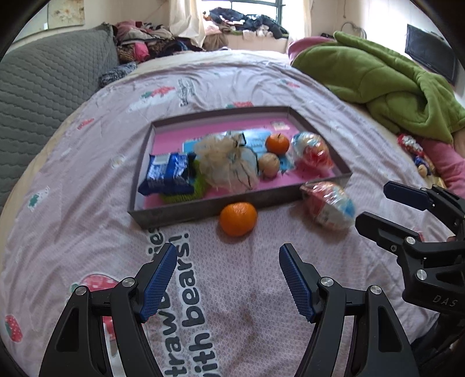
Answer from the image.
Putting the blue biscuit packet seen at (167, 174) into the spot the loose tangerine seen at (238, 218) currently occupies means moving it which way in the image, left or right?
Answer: Right
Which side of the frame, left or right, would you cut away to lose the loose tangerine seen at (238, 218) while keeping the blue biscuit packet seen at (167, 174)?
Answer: Right
